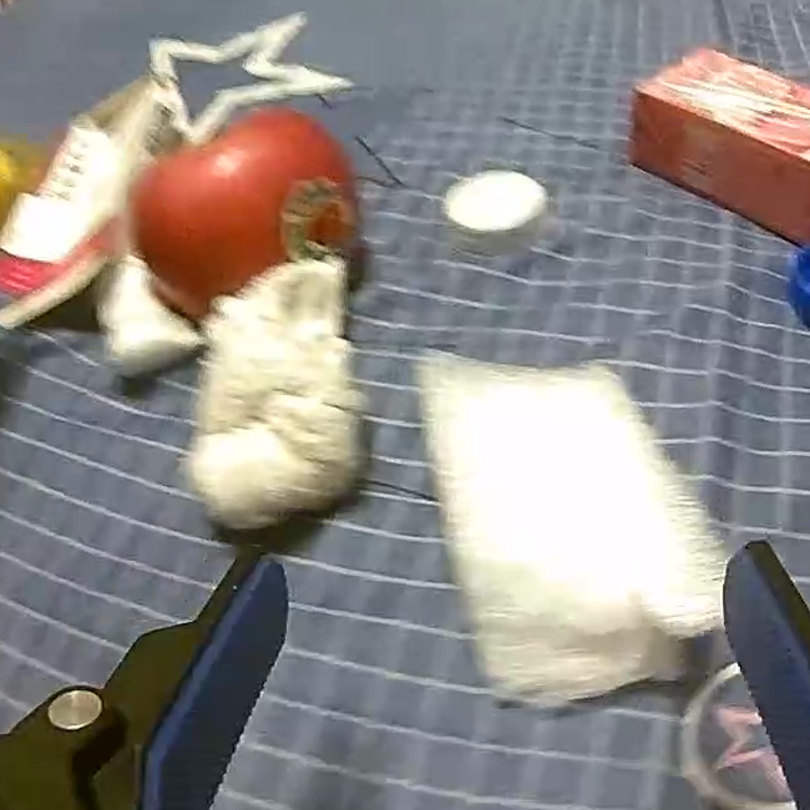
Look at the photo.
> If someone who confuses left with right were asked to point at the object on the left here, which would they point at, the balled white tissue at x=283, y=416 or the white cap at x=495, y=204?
the white cap
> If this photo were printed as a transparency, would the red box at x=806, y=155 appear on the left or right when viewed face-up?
right
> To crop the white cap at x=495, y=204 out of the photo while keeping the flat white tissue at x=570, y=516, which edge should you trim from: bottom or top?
top
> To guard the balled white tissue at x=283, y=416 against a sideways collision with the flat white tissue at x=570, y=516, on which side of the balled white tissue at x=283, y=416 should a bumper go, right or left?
right
